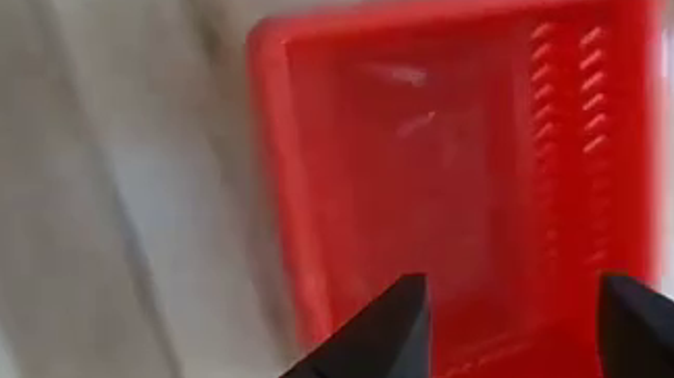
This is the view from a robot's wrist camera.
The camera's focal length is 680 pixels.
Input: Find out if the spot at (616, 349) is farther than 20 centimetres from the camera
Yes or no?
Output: no
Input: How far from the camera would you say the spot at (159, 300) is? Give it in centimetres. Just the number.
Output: 23.2
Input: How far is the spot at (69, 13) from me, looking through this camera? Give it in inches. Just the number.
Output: 7.9
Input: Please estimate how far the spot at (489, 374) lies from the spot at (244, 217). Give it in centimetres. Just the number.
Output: 12.4
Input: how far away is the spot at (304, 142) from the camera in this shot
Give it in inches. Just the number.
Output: 9.1
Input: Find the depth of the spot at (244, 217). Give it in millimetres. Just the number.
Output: 233
